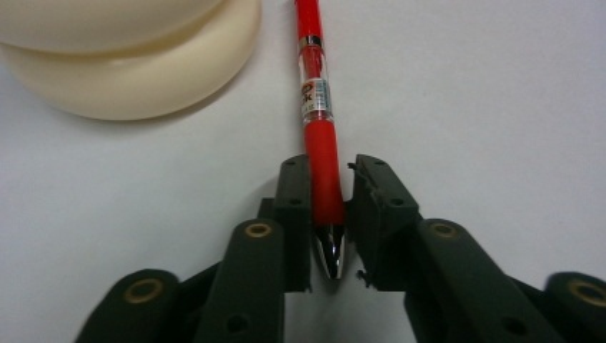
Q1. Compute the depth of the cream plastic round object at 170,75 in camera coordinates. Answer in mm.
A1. In camera coordinates, the cream plastic round object at 170,75 has a depth of 106 millimetres.

